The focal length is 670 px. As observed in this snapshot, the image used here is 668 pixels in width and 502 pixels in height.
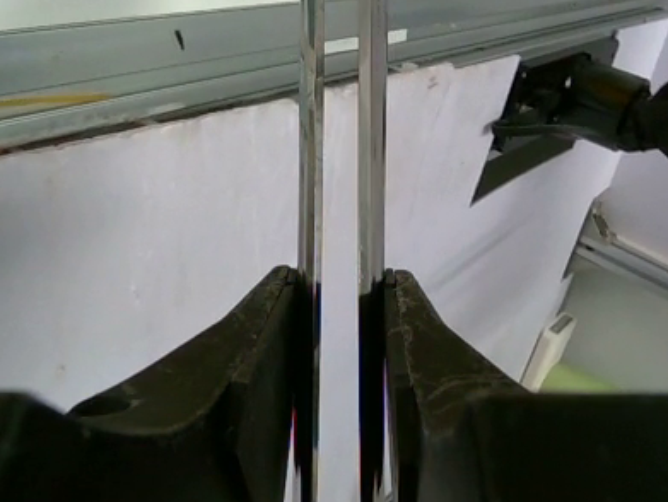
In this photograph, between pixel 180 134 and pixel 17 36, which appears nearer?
pixel 17 36

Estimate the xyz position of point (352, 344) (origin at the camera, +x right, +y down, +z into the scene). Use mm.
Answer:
(13, 61, 451)

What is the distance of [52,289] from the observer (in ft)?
0.812

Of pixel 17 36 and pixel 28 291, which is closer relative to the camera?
pixel 17 36

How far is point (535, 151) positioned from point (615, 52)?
0.458 ft

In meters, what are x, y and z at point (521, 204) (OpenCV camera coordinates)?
(0.177, -0.044, 0.623)

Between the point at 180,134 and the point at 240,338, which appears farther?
the point at 180,134

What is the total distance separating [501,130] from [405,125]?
0.422 ft

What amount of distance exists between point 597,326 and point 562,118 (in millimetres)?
516

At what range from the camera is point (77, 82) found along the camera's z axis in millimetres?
219

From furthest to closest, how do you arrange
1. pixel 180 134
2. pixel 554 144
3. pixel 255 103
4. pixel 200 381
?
pixel 554 144, pixel 255 103, pixel 180 134, pixel 200 381

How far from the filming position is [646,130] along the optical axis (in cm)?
47.8

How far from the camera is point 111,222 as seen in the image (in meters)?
0.253

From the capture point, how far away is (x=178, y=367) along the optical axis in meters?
0.092

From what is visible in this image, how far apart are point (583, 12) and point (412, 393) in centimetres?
53.9

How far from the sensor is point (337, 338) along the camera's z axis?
1.416ft

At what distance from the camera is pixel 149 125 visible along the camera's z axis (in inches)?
9.68

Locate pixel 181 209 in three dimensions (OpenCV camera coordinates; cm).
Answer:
(-6.2, -1.7, 27.7)

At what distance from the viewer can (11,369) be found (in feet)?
0.823

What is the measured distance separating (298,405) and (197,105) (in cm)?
16.1

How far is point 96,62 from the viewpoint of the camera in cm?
22.1

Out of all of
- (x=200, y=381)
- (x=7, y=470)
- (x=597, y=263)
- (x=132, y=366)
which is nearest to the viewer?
(x=7, y=470)

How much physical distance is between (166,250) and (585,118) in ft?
1.211
